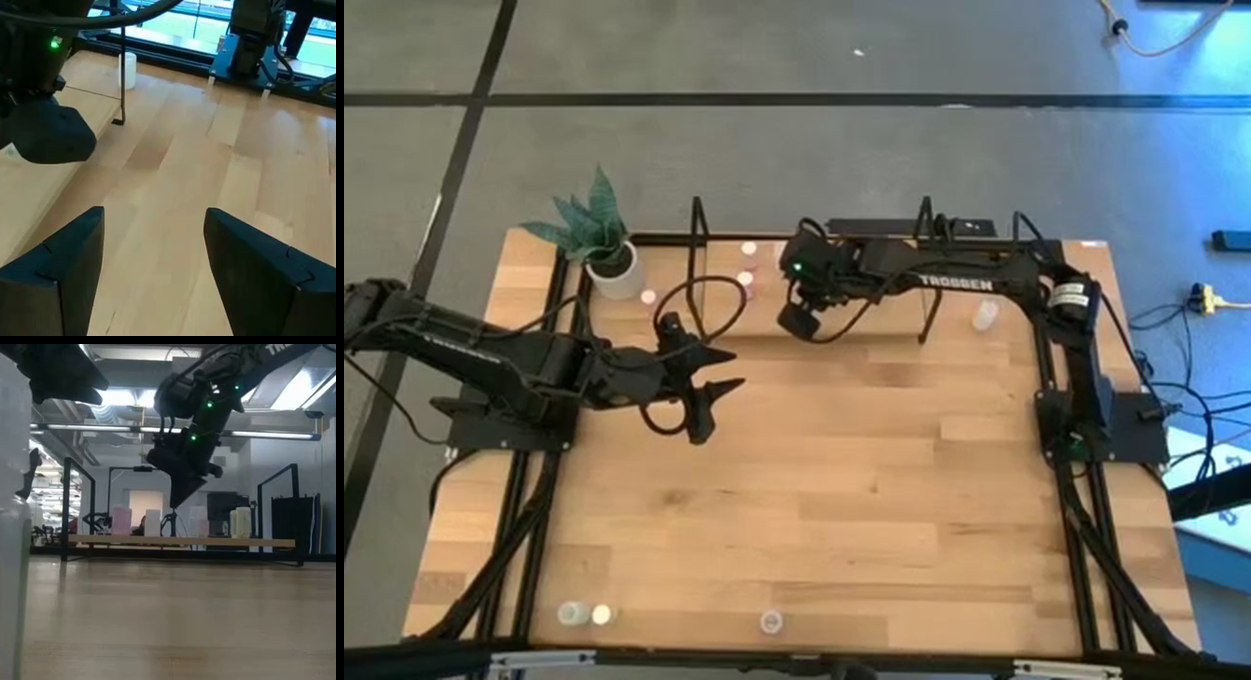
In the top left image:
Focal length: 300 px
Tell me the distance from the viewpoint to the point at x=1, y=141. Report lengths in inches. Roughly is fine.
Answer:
11 in
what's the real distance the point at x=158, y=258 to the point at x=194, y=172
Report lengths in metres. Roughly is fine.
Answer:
0.15 m
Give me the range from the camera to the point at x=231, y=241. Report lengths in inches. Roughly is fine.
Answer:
3 in
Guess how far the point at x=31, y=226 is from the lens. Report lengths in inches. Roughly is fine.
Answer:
12 in
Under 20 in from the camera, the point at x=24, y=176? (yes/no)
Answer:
yes
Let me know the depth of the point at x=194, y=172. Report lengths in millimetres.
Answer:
446 mm
